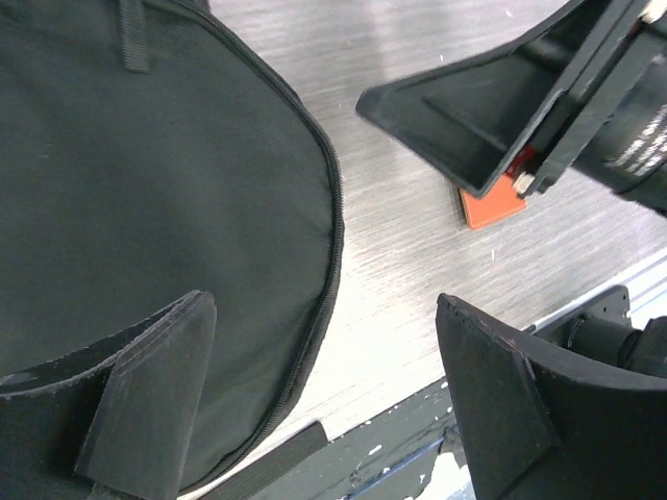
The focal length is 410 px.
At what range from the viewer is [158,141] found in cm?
20.9

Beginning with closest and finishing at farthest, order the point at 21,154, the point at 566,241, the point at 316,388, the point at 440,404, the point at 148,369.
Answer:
the point at 148,369
the point at 21,154
the point at 316,388
the point at 440,404
the point at 566,241

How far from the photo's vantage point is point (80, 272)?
203 millimetres

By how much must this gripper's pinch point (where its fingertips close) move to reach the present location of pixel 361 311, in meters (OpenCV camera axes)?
(0.026, 0.033, 0.202)

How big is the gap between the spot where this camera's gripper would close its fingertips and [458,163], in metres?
0.096

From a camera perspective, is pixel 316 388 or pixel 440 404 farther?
pixel 440 404

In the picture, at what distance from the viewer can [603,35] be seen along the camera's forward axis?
144mm

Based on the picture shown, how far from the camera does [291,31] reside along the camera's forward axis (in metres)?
0.299

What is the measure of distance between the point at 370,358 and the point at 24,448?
1.052ft

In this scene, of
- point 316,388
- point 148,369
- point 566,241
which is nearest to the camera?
point 148,369

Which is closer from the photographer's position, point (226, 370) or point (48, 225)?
point (48, 225)

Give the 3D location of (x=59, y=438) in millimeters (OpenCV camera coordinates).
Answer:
(-43, 29, 63)

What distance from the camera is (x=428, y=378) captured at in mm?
394

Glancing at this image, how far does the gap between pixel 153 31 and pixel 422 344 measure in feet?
1.050

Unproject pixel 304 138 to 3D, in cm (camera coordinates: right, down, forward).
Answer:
(-1.7, -6.6, 23.5)

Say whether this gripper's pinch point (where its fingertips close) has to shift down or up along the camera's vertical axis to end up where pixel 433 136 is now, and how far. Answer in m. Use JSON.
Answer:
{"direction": "up", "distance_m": 0.073}

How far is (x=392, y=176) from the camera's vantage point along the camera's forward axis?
0.351 meters

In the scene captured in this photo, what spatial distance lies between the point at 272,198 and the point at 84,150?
96mm

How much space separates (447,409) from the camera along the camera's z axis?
0.408 metres

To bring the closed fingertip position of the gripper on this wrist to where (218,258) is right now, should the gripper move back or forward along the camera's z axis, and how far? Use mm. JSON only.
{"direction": "forward", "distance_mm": 81}

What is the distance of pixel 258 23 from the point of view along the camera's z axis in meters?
0.288

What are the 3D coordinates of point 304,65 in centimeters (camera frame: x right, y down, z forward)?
(-2.2, -14.1, 30.6)

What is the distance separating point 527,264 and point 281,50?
32.4 cm

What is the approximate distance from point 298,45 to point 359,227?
0.147m

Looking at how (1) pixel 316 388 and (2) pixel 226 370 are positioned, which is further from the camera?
(1) pixel 316 388

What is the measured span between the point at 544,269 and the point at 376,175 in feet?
0.780

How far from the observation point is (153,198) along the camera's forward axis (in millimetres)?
212
